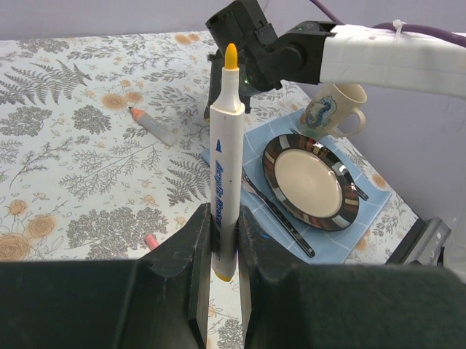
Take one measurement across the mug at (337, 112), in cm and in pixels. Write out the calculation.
True size ≈ 12.5 cm
Edges: (304, 111), (362, 113)
Size in the image = √((362 - 304)² + (113 - 111)²) = 58 px
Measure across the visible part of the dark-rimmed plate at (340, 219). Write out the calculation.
True size ≈ 22.1 cm
Edges: (270, 141), (352, 222)
Size in the image = √((352 - 270)² + (222 - 141)²) = 115 px
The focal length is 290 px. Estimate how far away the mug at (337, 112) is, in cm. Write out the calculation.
Depth = focal length · true size / size in the image = 290 · 12.5 / 58 = 62.5 cm
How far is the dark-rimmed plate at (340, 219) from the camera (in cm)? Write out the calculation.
Depth = focal length · true size / size in the image = 290 · 22.1 / 115 = 55.7 cm
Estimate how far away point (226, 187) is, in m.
0.111
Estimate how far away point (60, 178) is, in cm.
39.7
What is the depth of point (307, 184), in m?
0.572
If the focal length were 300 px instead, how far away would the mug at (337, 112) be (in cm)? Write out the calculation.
Depth = focal length · true size / size in the image = 300 · 12.5 / 58 = 64.7 cm
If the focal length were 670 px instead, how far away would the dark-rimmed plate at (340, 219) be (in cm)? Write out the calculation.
Depth = focal length · true size / size in the image = 670 · 22.1 / 115 = 128.8 cm
